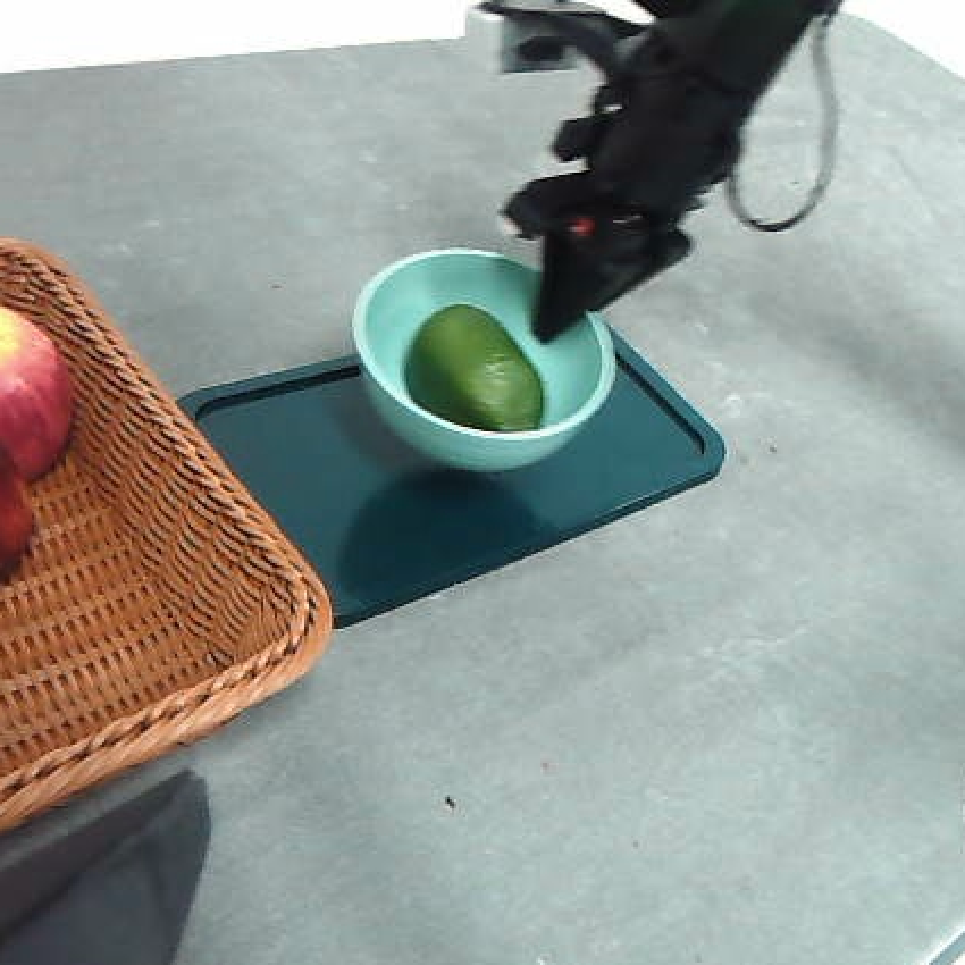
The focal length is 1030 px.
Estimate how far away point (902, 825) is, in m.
0.451
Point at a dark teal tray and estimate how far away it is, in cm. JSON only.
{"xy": [391, 527], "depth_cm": 50.2}
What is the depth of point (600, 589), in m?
0.507
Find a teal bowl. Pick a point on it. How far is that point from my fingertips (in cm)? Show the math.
Where the fingertips would meet: pixel (602, 793), depth ≈ 12.3 cm
Teal bowl: pixel (418, 284), depth ≈ 51.6 cm
Forward = object depth − fingertip depth = 51.6 − 12.3 = 39.3 cm
Right of the fingertips ≈ -8.8 cm
Down from the fingertips ≈ -16.0 cm
Total distance = √(forward² + right² + down²) = √(39.3² + (-8.8)² + (-16.0)²) = 43.3 cm
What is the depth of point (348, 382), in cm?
56.7
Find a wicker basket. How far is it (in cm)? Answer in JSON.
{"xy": [160, 607], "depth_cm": 43.4}
